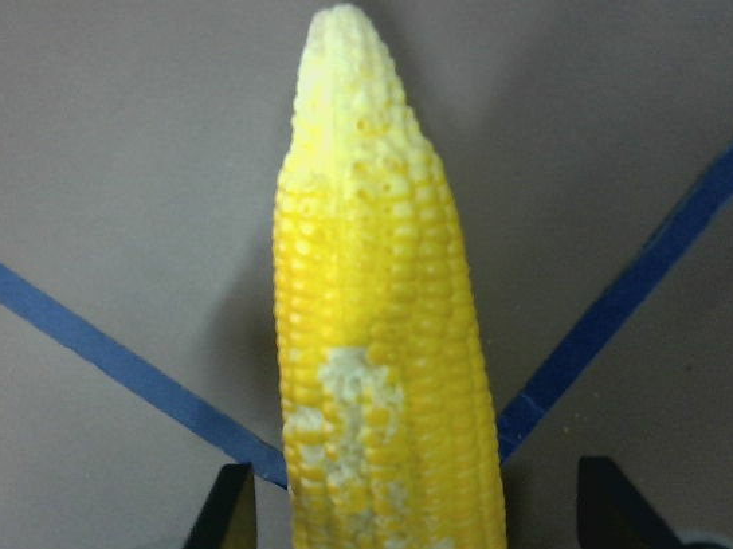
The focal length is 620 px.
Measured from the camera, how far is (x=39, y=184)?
16.2cm

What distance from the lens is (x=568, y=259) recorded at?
16.3cm

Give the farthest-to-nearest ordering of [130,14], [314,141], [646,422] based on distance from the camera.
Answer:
[646,422], [130,14], [314,141]

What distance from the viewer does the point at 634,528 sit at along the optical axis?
0.118 meters

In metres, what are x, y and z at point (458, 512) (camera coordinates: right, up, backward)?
(0.019, -0.050, -0.132)

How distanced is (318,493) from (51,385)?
9.0cm

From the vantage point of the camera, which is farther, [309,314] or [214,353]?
[214,353]

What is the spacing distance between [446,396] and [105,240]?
99mm

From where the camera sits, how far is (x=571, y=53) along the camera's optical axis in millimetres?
151

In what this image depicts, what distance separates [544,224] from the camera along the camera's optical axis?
0.161 metres

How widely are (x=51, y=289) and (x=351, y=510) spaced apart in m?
0.101

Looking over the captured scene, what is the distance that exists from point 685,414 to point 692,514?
0.031 meters

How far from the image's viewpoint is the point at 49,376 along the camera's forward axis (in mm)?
175

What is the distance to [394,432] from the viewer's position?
4.98 inches

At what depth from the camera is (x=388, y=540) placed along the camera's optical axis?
12.9cm

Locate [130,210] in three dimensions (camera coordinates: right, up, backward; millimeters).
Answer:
(-62, 17, -163)

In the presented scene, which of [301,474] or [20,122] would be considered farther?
[20,122]

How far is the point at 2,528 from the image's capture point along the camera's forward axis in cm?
18.7

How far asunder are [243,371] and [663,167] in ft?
0.402

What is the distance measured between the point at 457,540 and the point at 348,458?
0.097 feet

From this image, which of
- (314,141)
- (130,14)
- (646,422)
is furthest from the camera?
(646,422)

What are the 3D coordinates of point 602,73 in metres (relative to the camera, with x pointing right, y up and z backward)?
(0.058, 0.050, -0.152)
